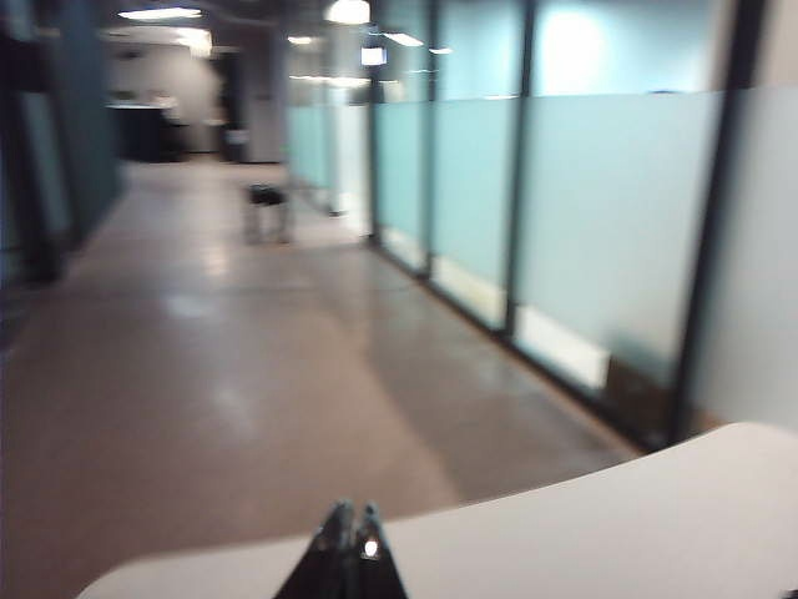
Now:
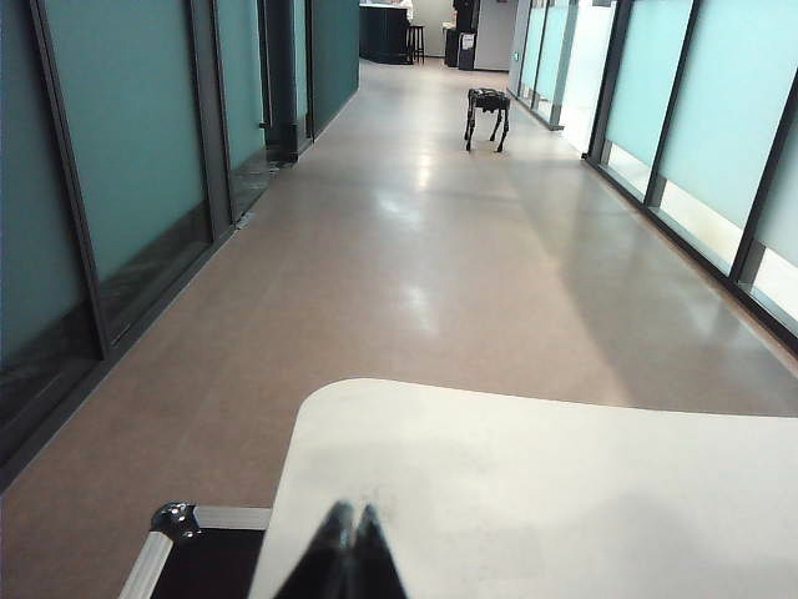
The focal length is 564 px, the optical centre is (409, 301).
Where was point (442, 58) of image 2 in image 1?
[215, 153]
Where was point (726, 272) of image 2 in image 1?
[495, 329]
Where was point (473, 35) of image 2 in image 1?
[243, 130]
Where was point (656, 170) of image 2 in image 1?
[427, 246]
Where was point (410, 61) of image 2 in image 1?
[181, 159]
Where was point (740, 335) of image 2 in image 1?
[516, 382]
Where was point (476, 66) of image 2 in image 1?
[251, 161]
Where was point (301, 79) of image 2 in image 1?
[57, 192]
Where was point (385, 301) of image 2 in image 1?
[188, 418]
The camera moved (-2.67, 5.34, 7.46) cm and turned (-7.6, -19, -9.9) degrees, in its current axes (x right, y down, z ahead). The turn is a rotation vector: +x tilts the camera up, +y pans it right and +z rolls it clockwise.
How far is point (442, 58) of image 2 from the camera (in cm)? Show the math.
Match in image 1: (215, 153)
Lens distortion: small
Corrected for the turn = (215, 153) rotated by (7.6, 19, 9.9) degrees = (439, 63)
Shift in y = 63 - 58 = 5 px, too small to triangulate
Depth by eye ≈ 684.0 cm
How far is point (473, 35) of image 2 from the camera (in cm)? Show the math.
Match in image 1: (243, 130)
Lens distortion: small
Corrected for the turn = (243, 130) rotated by (7.6, 19, 9.9) degrees = (469, 41)
Shift in y = 41 - 35 = 6 px, too small to triangulate
Depth by eye ≈ 660.6 cm
